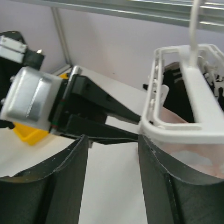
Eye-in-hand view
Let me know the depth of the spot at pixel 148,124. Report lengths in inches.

7.6 inches

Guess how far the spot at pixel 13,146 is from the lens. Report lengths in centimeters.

73.1 centimeters

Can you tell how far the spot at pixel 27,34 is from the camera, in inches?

35.2 inches

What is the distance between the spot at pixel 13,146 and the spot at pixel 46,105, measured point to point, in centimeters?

67.9 centimeters

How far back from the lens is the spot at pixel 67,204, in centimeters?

8.8 centimeters

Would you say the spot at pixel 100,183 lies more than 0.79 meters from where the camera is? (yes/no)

No

